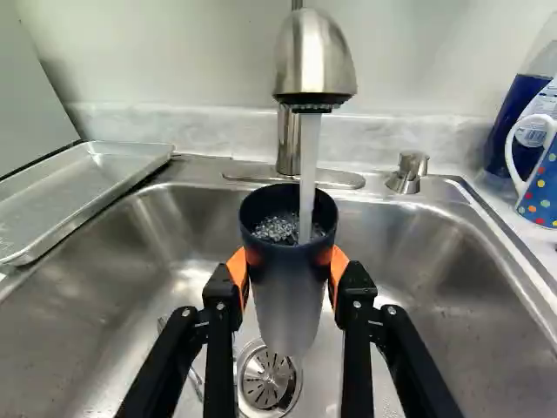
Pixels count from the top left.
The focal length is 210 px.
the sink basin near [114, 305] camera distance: 32.9 cm
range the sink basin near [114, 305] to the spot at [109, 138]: 38.2 cm
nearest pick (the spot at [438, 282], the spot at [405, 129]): the spot at [438, 282]
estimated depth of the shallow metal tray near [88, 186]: 36.6 cm
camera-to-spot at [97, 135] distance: 47.7 cm
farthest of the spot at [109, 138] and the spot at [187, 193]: the spot at [109, 138]
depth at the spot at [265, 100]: 40.8 cm
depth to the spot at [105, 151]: 46.2 cm
